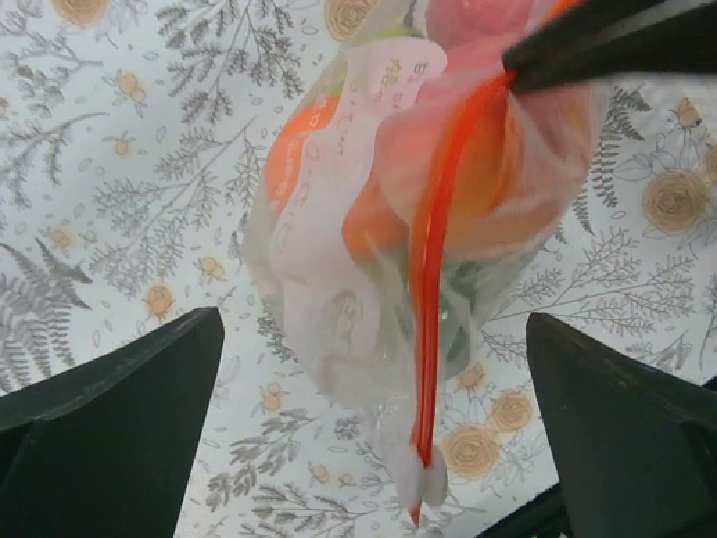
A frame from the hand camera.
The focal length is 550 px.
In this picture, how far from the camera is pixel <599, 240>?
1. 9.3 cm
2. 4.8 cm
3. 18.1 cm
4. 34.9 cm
4. 34.9 cm
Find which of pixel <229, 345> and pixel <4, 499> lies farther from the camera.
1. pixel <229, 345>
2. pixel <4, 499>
1. pixel <229, 345>
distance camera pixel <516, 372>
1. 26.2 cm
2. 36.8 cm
2. 36.8 cm
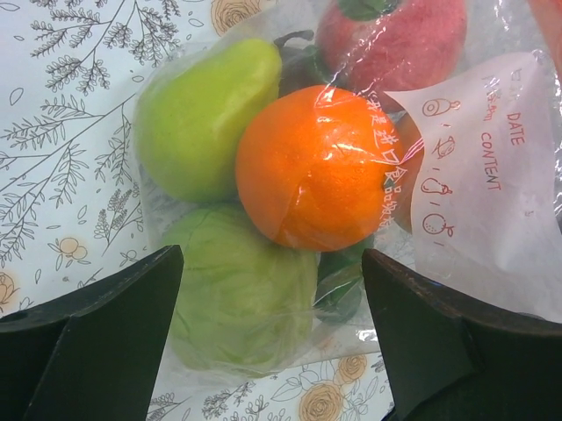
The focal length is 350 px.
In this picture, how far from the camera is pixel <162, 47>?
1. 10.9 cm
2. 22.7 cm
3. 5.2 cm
2. 22.7 cm
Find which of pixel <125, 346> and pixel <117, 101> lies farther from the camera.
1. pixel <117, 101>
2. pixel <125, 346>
1. pixel <117, 101>
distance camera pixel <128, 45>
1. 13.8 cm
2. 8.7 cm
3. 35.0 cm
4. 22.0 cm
4. 22.0 cm
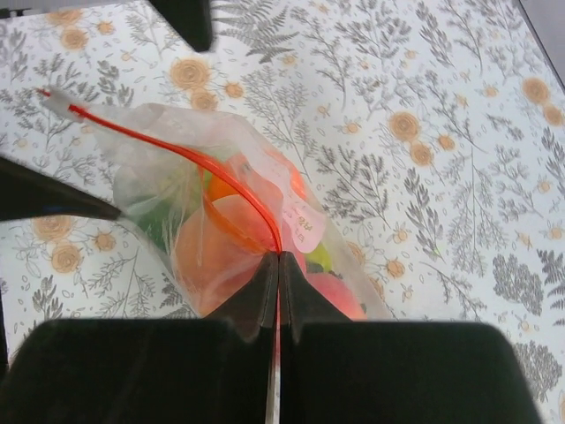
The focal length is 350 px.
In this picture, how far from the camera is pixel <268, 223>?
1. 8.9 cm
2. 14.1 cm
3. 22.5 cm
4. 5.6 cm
2. 14.1 cm
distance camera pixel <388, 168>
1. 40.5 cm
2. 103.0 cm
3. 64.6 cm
1. 40.5 cm
